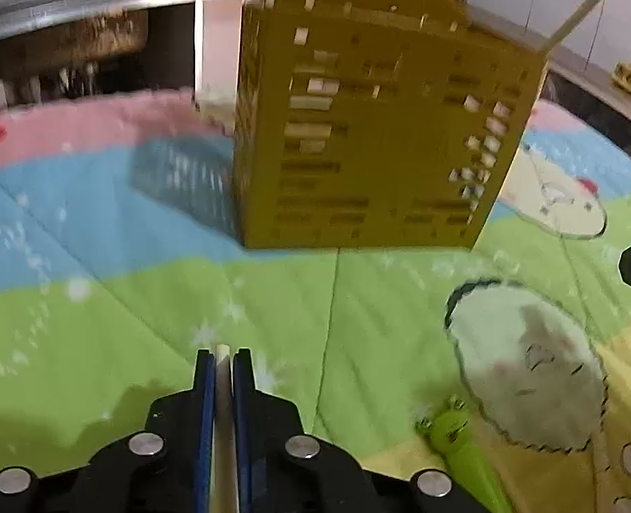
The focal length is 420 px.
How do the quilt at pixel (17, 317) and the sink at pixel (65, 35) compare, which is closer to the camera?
The quilt.
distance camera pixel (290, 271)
22.0 centimetres.
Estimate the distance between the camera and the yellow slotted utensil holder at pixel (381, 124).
19.3 centimetres.
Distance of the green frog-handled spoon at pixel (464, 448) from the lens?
15.5 centimetres.
